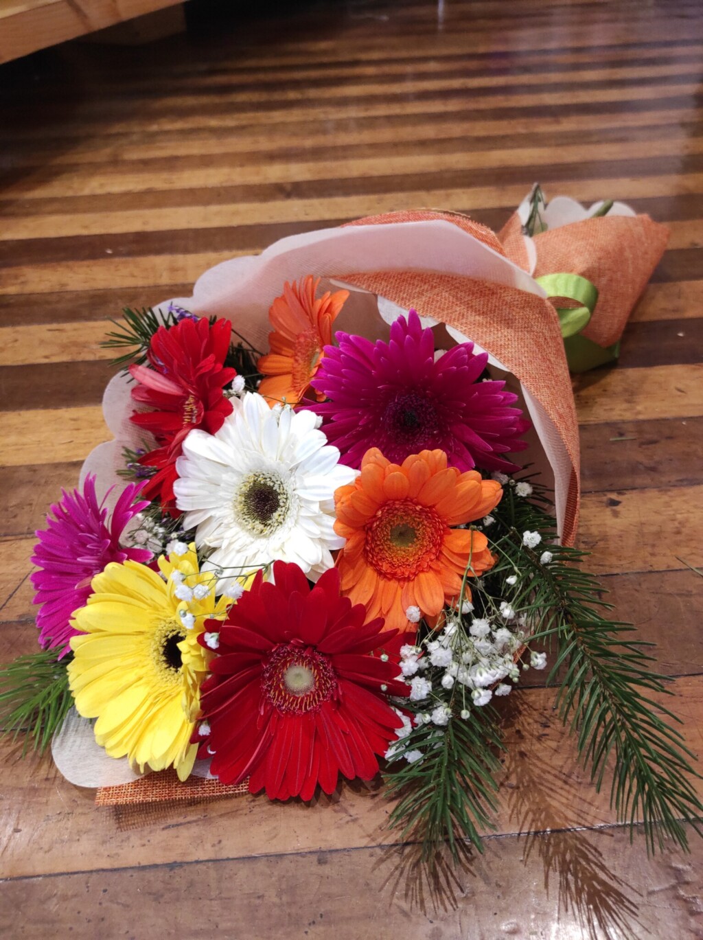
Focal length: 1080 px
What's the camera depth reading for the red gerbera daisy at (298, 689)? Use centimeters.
51.5 centimeters
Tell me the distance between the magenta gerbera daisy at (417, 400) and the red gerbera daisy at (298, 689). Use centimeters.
14.9 centimeters
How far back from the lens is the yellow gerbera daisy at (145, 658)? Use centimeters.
52.1 centimeters
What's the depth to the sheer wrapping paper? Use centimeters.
56.7 centimeters
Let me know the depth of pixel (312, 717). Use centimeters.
51.6 centimeters
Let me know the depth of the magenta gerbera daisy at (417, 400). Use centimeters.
51.9 centimeters
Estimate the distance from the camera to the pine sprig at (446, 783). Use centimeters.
50.9 centimeters
